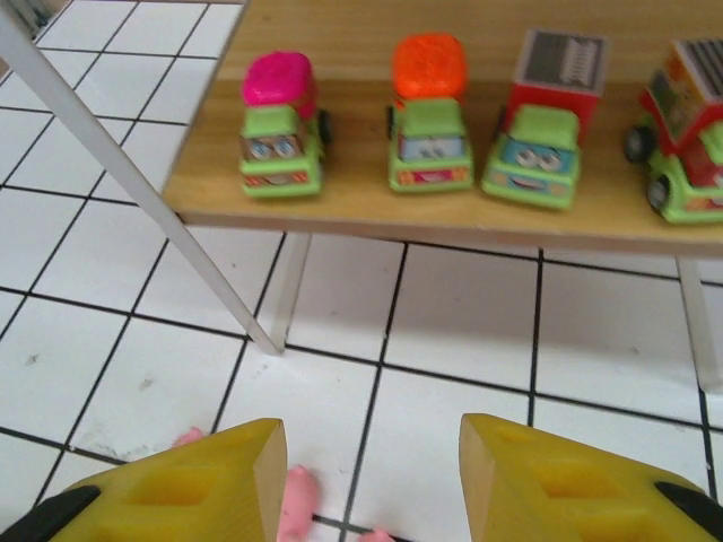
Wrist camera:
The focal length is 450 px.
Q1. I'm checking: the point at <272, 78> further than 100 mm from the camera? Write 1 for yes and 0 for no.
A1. 1

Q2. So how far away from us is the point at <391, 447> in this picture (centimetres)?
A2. 28.0 cm

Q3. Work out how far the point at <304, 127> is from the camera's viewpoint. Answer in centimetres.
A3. 16.3 cm

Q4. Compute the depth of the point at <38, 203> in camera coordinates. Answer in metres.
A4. 0.413 m

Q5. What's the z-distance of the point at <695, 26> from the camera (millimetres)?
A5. 195 mm

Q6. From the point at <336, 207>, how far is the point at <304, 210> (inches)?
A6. 0.5 in

